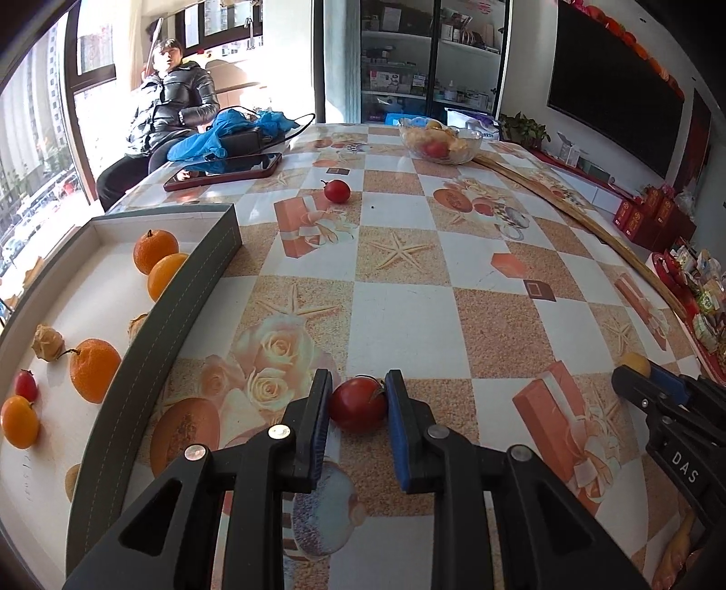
Question: Pixel (393, 362) further away than pixel (545, 169)?
Answer: No.

Question: Taking depth into account, what's the distance between pixel (523, 128) and pixel (545, 169)?
Answer: roughly 1.719 m

Question: Depth of pixel (458, 215) from the viewer?
Answer: It's roughly 0.237 m from the lens.

Question: How far does pixel (365, 192) sit from pixel (334, 351)?
Answer: I get 0.184 m.

Question: I wonder if pixel (365, 192) is further away from the camera than pixel (183, 300).
Answer: Yes.

